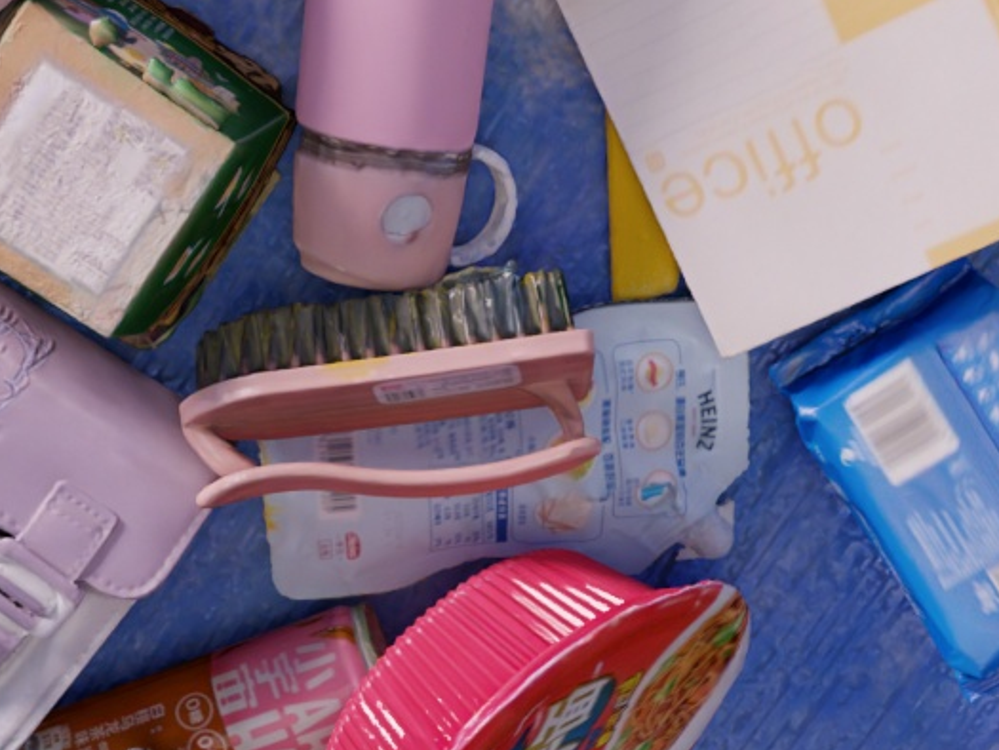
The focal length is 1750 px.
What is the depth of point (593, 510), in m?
0.653
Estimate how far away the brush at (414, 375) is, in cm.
61.2
